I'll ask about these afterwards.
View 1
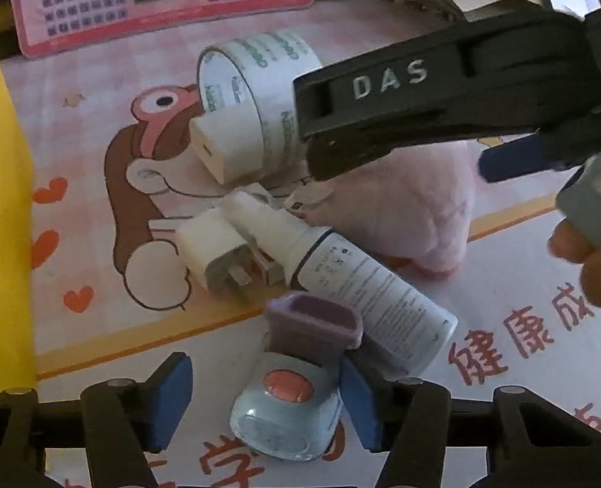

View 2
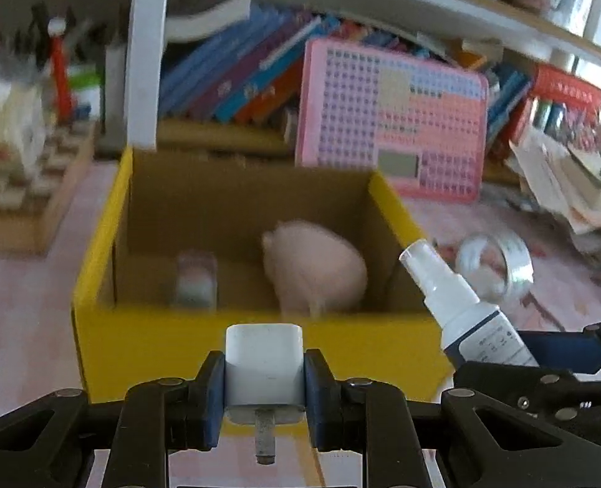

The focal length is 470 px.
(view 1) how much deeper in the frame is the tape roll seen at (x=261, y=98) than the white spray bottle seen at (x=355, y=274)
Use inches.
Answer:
Close to 1.1 inches.
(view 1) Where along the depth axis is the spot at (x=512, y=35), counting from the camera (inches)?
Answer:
About 4.0 inches from the camera.
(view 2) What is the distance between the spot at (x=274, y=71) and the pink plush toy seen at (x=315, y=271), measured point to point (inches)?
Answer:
Somewhere around 16.0 inches.
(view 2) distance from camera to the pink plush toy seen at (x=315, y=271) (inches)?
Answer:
Estimated at 14.8 inches.
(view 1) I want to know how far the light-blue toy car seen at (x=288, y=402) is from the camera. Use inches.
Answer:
Around 6.1 inches.
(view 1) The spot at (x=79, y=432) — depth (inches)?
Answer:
Roughly 3.3 inches from the viewpoint.
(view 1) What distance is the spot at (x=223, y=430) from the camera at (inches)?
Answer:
Looks like 7.1 inches.
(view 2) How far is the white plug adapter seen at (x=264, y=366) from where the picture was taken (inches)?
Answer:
It's about 5.1 inches away.
